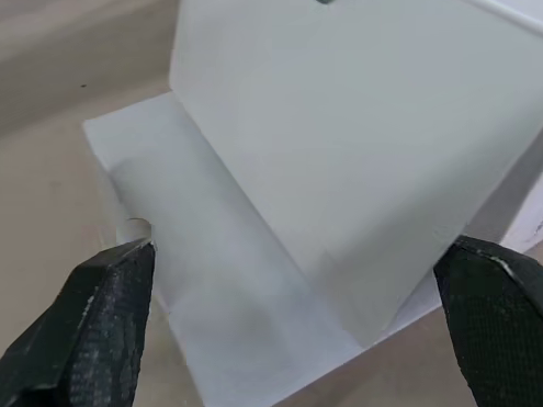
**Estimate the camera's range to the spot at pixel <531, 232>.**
Roughly 0.108 meters.

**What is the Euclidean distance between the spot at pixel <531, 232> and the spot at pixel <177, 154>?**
Best guess: 0.112 meters.

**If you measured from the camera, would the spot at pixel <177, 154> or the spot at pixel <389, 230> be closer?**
The spot at pixel <389, 230>, I think.

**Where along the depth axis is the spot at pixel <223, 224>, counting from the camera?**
0.137 meters or so.

